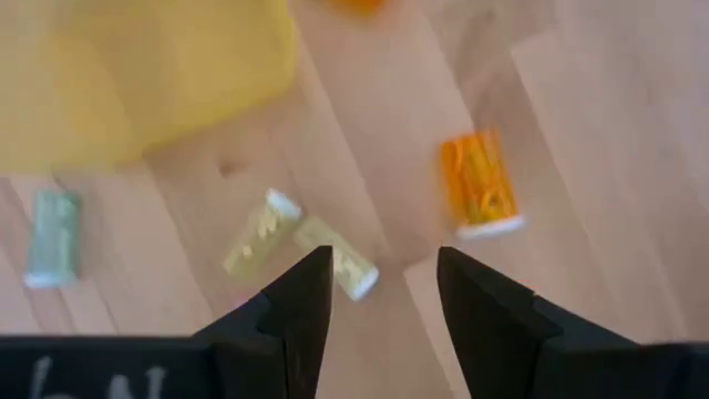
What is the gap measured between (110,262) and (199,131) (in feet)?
0.380

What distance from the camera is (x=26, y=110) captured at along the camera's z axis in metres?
0.256

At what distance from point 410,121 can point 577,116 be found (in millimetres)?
129

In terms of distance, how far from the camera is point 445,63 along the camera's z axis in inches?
10.53

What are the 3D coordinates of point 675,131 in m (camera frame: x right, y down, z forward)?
(0.247, -0.054, 0.273)

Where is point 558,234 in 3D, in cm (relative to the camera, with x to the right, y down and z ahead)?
(15.5, 2.6, 27.0)

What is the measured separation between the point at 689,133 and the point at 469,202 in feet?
0.617

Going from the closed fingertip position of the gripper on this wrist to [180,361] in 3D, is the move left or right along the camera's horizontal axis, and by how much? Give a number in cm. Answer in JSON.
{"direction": "left", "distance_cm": 2.7}

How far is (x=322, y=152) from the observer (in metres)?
0.265

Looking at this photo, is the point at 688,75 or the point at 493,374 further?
the point at 688,75

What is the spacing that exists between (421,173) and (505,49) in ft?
0.374

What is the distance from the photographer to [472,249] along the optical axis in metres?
0.268

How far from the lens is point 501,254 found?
269 mm

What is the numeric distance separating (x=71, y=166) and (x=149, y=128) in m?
0.063

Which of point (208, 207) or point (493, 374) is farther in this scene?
point (208, 207)

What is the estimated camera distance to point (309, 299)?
2.82 inches

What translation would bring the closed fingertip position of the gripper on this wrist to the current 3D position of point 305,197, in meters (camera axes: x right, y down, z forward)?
(-0.047, -0.021, 0.155)

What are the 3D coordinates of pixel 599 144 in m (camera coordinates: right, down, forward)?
(0.187, -0.043, 0.271)

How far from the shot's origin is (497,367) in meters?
0.072

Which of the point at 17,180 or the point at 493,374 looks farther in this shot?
the point at 17,180

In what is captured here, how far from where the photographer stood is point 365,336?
0.872 ft

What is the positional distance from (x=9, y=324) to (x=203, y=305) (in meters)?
0.138

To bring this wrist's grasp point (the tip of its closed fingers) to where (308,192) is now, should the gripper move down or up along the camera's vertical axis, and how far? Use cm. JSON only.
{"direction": "up", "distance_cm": 2.5}

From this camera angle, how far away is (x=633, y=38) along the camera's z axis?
272 millimetres

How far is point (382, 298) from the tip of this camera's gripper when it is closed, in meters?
0.166
